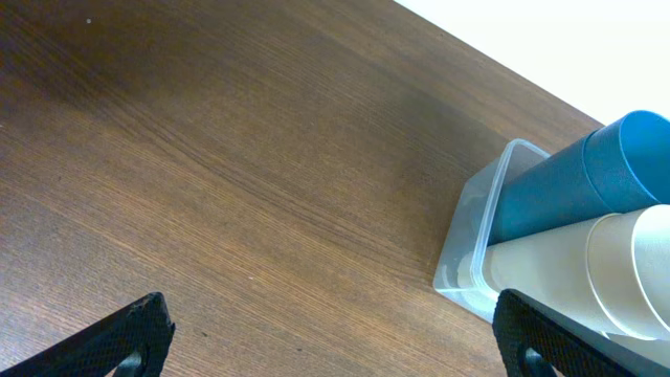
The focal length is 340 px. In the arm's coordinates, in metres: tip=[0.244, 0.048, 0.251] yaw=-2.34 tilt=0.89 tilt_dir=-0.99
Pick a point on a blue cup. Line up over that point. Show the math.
Blue cup: at (603, 177)
Where the gripper would land: (262, 325)
Error right in the picture ≈ 0.241 m
Error up in the picture ≈ 0.109 m
Picture right, in the arm's axes = (cos(yaw), sin(yaw)) = (cos(-2.34), sin(-2.34)) = (-0.696, -0.718)
Picture up, in the arm's axes = (-sin(yaw), cos(yaw)) = (0.718, -0.696)
Move = error right × picture right + error up × picture up = 0.241 × (-0.696, -0.718) + 0.109 × (0.718, -0.696) = (-0.089, -0.249) m
Goal = tip + move = (0.244, 0.048) + (-0.089, -0.249) = (0.155, -0.201) m
Distance to move = √((-0.089)² + (-0.249)²) = 0.264 m
Lined up to begin with (within 0.02 m)? 0.264 ≥ 0.02, so no
